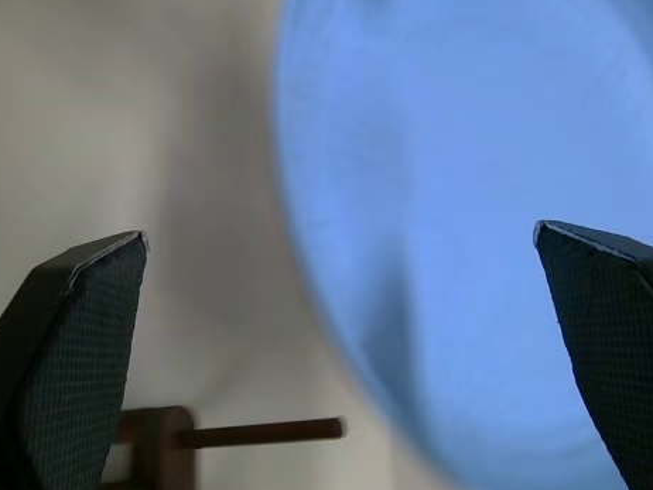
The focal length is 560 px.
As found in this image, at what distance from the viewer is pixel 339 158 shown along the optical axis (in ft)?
0.452

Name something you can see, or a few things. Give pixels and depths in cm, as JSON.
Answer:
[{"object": "rack", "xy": [175, 473], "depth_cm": 24.0}]

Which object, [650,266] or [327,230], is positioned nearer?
[650,266]

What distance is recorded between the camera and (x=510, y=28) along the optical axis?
17.3cm

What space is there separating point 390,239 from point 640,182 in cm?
11.1

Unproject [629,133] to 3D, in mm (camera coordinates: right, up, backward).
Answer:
(106, 39, -201)

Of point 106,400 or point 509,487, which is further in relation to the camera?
point 509,487

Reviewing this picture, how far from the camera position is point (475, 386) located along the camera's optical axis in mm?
144

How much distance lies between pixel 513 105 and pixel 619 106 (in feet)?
0.180

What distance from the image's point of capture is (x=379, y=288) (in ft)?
0.449

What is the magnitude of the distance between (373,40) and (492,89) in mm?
43

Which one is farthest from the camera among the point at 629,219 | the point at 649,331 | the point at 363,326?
the point at 629,219

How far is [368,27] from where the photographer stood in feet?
0.483

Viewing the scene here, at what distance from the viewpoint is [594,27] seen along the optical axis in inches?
7.60

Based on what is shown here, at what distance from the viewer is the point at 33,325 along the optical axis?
6.4 centimetres

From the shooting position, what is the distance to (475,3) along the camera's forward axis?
16.8 centimetres

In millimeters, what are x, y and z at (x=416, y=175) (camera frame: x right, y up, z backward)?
(23, 18, -145)
